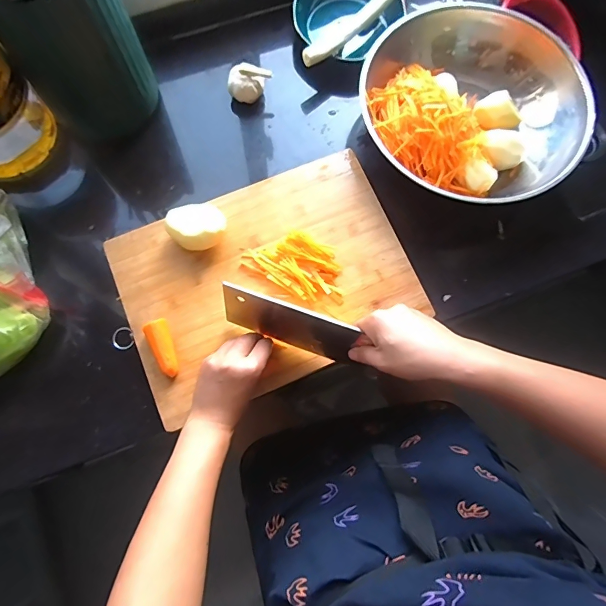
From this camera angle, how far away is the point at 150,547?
0.307 m

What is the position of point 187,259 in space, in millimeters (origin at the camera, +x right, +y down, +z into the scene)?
(-154, -57, 536)

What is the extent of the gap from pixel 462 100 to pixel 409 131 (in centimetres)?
8.5

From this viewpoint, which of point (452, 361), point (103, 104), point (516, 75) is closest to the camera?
point (452, 361)

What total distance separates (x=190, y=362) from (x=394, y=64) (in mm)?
533

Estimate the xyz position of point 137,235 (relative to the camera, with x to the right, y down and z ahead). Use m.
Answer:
(-0.222, -0.089, 0.540)

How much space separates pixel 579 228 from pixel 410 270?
272mm

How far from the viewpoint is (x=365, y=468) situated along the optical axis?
0.522 metres

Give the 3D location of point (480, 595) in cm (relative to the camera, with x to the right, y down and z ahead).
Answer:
(11.1, 18.3, 24.2)

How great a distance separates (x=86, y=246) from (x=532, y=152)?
2.668ft

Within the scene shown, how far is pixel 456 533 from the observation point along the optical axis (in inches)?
14.34

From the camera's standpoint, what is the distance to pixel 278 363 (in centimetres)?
49.6

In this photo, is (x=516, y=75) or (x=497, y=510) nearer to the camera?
(x=497, y=510)

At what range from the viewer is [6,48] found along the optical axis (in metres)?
0.492

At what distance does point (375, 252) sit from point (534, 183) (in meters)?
0.295

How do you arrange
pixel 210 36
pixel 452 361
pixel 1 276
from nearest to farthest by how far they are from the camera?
pixel 452 361 → pixel 1 276 → pixel 210 36

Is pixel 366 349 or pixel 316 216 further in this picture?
pixel 316 216

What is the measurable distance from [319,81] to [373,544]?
0.671m

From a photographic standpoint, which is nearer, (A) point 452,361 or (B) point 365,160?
(A) point 452,361

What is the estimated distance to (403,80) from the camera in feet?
1.943

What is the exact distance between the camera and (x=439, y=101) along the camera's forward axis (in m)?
0.558

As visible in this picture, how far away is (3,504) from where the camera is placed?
864mm

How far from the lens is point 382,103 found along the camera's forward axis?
0.587 metres
